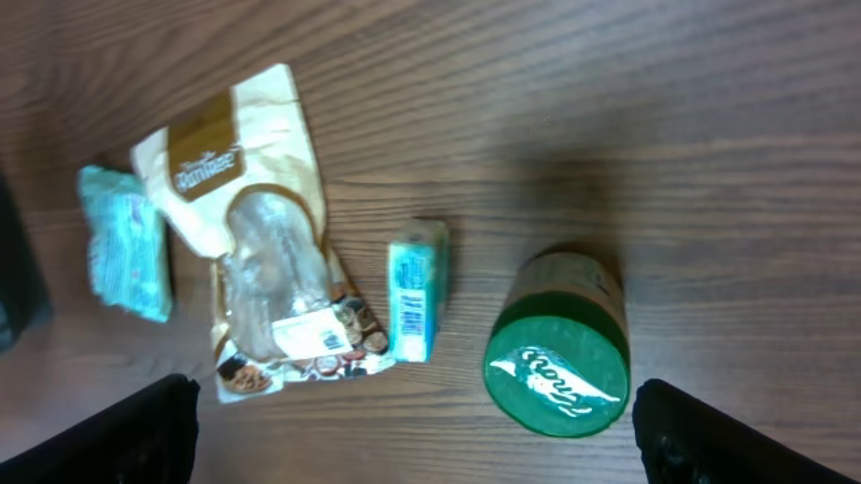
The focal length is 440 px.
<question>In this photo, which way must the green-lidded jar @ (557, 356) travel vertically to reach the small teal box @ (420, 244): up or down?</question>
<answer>Up.</answer>
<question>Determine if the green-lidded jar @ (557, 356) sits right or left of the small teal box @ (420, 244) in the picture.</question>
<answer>Right.</answer>
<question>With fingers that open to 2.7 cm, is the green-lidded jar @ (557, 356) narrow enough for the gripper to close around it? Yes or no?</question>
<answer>No.</answer>
